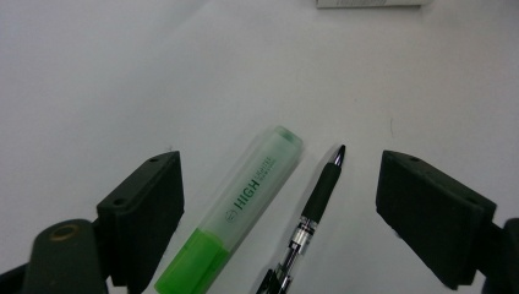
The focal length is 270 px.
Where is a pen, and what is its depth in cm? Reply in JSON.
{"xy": [276, 282], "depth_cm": 15.3}
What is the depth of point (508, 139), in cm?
19.0
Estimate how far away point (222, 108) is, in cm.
18.7
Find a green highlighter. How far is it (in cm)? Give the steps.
Position in the image: (201, 260)
Edges: (215, 205), (248, 229)
Size in the image = √((248 - 215)² + (229 - 205)²) = 41 px
Actual size ≈ 2.4 cm
Distance from the camera = focal length × actual size / size in the image = 270 × 2.4 / 41 = 15.8 cm
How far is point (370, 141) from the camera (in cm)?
18.5
